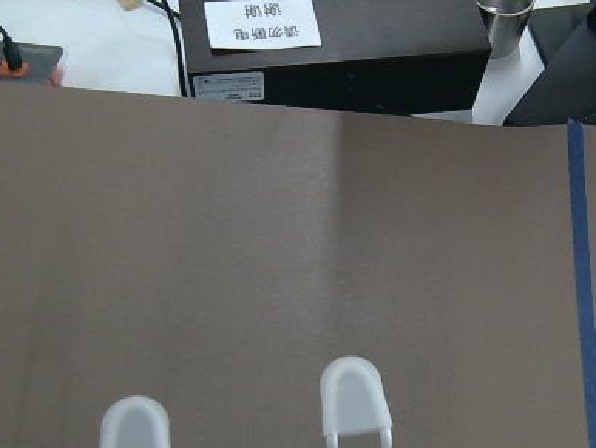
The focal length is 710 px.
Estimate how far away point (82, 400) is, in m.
0.363
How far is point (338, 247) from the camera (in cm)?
41.5
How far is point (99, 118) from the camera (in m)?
0.433
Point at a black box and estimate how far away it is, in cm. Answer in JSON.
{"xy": [405, 44], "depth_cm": 53.1}
